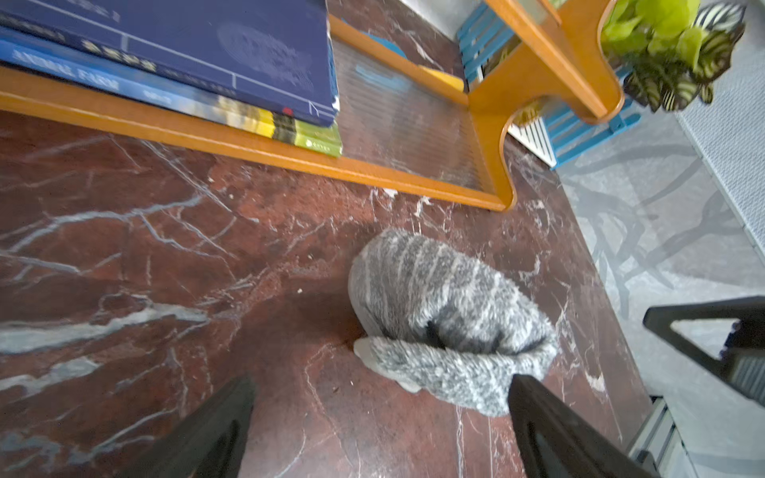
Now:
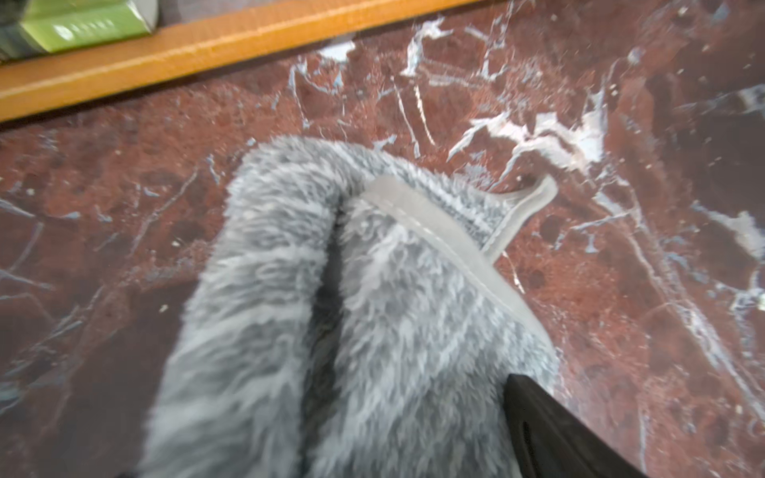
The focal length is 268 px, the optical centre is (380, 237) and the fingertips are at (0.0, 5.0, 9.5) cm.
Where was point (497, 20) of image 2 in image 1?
[448, 207]
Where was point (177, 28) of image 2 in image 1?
[346, 159]
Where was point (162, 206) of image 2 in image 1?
[305, 234]
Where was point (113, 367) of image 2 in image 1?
[267, 317]
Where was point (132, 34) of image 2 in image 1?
[332, 155]
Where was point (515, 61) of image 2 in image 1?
[453, 227]
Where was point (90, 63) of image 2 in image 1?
[312, 159]
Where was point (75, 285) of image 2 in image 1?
[251, 261]
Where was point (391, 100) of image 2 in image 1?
[409, 224]
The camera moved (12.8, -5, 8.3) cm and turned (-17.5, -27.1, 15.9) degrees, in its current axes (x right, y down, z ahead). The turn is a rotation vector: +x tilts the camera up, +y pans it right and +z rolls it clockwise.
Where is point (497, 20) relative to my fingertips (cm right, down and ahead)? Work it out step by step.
Same point in image 1: (448, 207)
Lens distortion: small
With the camera's turn undone = (448, 207) rotated by (17.5, 27.1, -15.9) degrees = (603, 45)
Parallax in x = 603 − 497 = 106 px
Pixels from centre = 603 − 380 = 223 px
Depth = (focal length × move right − pixels from centre × move ahead) / parallax = (268 × 12.8 − 223 × 8.3) / 106 = (3430.4 − 1850.9) / 106 = 1579.5 / 106 = 14.9 cm
Right of the camera ≈ 6.5 cm
Down from the camera ≈ -11.3 cm
Offset = (right, down, depth) − fingertips = (6.5, -11.3, 14.9) − (0.0, 5.0, 9.5) = (6.5, -16.3, 5.4) cm
If I closed now, would that point be between the fingertips? no
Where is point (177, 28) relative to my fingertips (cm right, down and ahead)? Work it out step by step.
Same point in image 1: (346, 159)
Lens distortion: small
With the camera's turn undone = (346, 159) rotated by (17.5, 27.1, -15.9) degrees = (443, 49)
Parallax in x = 443 − 177 = 266 px
Pixels from centre = 443 − 380 = 63 px
Depth = (focal length × move right − pixels from centre × move ahead) / parallax = (268 × 12.8 − 63 × 8.3) / 266 = (3430.4 − 522.9) / 266 = 2907.5 / 266 = 10.9 cm
Right of the camera ≈ -8.3 cm
Down from the camera ≈ -8.0 cm
Offset = (right, down, depth) − fingertips = (-8.3, -8.0, 10.9) − (0.0, 5.0, 9.5) = (-8.3, -13.0, 1.4) cm
If I closed now, would that point be between the fingertips? no
